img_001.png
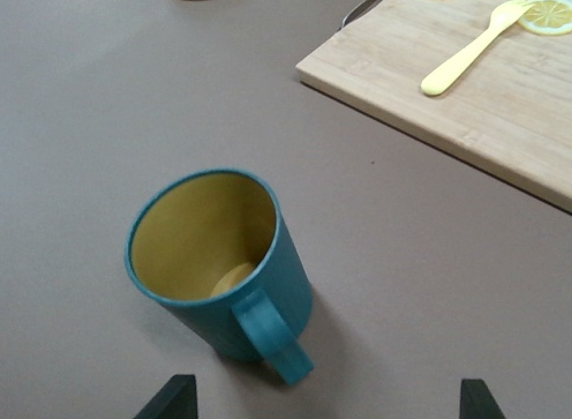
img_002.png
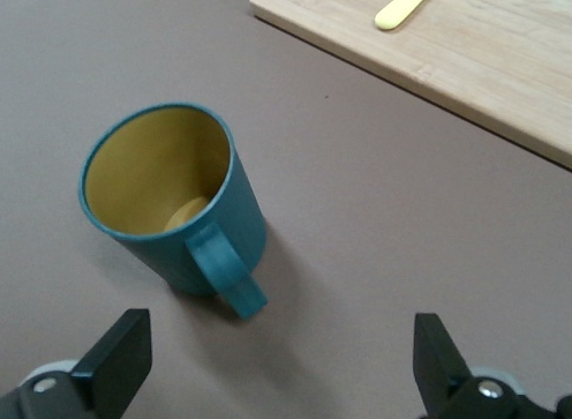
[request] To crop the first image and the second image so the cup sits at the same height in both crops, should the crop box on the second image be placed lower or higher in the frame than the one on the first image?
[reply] Higher.
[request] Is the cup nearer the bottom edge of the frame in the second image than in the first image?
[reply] No.
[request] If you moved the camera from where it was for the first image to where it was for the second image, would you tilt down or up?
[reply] Down.
